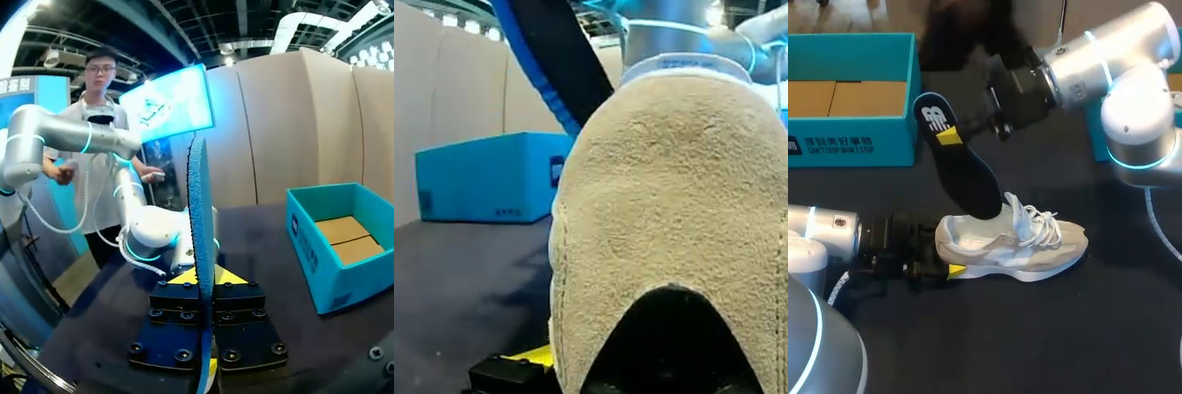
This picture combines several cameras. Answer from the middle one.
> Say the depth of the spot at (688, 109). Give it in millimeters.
72 mm
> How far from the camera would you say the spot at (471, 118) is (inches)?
85 in
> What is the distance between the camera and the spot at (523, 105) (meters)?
2.55 m
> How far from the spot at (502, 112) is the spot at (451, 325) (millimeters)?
2553 mm
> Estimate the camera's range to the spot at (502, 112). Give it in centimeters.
248 cm
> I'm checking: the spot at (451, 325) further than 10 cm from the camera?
Yes
